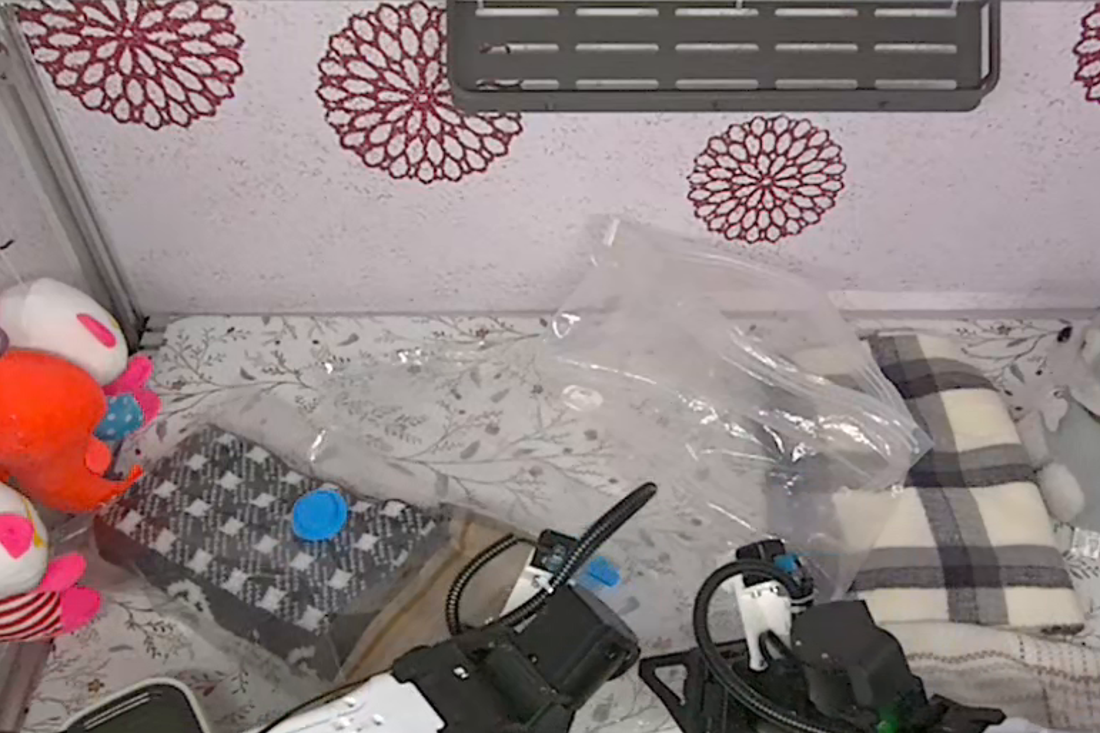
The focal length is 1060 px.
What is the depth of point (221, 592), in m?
0.944
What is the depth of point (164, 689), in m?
0.871
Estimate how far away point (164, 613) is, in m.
0.967
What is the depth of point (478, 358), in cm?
117.7
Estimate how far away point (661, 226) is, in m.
1.198
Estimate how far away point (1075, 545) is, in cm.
103.9
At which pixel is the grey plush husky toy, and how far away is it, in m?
(1090, 454), 0.987 m
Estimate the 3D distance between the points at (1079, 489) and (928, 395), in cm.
17.6
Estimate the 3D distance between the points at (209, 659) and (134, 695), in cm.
9.6
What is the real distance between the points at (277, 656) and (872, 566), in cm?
54.0
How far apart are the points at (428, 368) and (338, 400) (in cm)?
10.4
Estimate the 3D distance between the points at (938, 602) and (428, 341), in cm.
62.0
